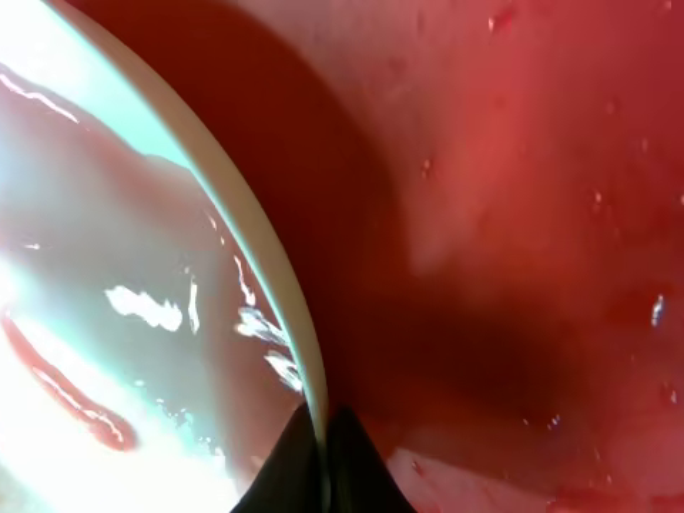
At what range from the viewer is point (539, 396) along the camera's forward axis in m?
0.07

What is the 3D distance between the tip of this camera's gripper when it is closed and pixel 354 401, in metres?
0.008

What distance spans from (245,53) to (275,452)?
0.222 feet

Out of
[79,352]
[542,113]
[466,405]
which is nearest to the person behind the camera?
[542,113]

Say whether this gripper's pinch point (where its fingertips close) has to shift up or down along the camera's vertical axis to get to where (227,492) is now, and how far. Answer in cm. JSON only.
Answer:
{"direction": "down", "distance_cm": 2.7}

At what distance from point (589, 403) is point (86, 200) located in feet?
0.36

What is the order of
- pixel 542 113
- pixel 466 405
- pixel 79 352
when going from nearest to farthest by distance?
pixel 542 113 < pixel 466 405 < pixel 79 352

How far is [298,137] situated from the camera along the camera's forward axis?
8.2 centimetres

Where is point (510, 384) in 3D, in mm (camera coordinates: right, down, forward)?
(28, 21, 77)

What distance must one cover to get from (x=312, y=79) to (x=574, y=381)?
0.06m

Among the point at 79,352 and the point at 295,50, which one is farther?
the point at 79,352

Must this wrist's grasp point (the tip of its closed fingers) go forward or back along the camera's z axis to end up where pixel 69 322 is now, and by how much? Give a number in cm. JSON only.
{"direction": "forward", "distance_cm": 3.0}

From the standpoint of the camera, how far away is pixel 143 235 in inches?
4.02

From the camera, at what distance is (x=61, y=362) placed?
13.2 cm

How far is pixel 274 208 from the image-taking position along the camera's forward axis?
9.0 centimetres

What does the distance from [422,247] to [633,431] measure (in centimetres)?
4.1

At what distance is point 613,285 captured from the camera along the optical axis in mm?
64

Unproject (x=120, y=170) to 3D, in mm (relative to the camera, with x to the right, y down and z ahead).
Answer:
(-48, -19, 98)

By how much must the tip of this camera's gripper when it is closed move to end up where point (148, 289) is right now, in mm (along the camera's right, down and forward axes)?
(-42, -27, 13)

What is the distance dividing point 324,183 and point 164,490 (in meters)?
0.11

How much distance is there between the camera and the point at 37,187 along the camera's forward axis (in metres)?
0.11

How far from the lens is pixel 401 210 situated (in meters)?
0.08

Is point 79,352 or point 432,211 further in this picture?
point 79,352

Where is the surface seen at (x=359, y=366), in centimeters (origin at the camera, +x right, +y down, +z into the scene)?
(0.3, 2.2, 9.3)

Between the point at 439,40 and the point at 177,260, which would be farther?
the point at 177,260

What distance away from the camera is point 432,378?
0.09m

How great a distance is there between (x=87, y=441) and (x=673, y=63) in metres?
0.17
